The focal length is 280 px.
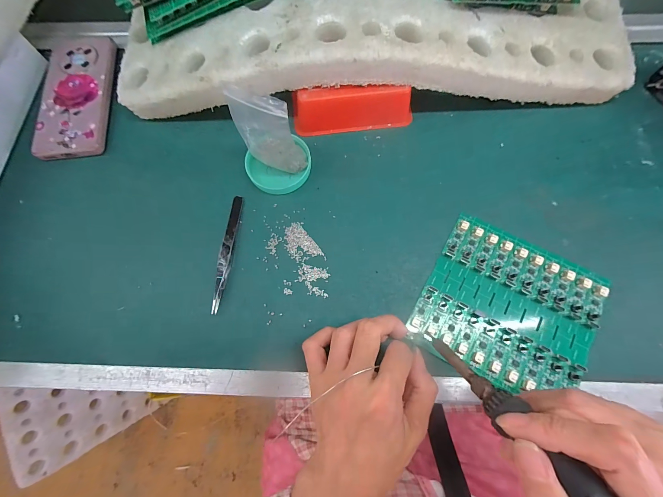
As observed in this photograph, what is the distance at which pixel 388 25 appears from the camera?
25.4 centimetres

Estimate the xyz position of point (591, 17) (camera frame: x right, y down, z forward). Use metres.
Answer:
(0.274, -0.244, 0.296)

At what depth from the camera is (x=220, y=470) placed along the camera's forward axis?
86.8 cm

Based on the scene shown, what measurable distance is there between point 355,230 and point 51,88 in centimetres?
38.3

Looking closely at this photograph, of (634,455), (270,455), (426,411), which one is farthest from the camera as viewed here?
(270,455)

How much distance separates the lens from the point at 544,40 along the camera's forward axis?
0.928 ft

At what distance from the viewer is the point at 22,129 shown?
31.2cm

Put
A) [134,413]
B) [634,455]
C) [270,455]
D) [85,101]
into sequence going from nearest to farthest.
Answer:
[634,455]
[85,101]
[270,455]
[134,413]

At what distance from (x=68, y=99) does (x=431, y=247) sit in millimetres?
426

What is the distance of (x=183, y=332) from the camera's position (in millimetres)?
254

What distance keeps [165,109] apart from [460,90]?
0.305m

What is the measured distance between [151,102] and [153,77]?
0.088ft

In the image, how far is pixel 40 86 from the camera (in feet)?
1.076

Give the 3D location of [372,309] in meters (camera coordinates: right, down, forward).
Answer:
(0.037, 0.055, 0.251)

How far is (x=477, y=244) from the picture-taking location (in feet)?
0.868

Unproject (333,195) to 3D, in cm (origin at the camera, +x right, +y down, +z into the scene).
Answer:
(0.2, -5.4, 28.6)

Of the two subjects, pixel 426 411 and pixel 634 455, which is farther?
pixel 426 411

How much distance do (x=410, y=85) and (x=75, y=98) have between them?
366mm

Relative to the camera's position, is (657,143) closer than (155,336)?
No

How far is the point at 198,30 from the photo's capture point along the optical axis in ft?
0.960

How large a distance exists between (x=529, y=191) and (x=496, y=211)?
1.70 inches

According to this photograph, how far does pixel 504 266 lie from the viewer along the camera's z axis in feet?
0.840
